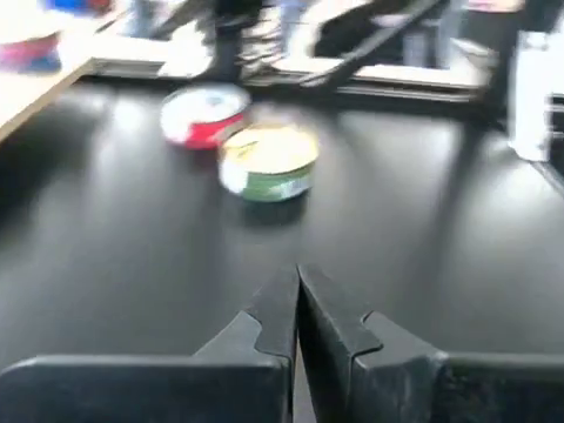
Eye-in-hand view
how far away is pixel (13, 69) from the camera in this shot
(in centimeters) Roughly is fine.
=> Around 38 centimeters
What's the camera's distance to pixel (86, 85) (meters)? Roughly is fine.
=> Around 0.49 meters
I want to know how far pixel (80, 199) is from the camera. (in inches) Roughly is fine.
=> Around 12 inches
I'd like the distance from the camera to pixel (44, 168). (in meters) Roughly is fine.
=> Around 0.34 meters
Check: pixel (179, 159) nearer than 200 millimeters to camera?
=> No
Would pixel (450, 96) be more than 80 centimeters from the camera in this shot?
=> No
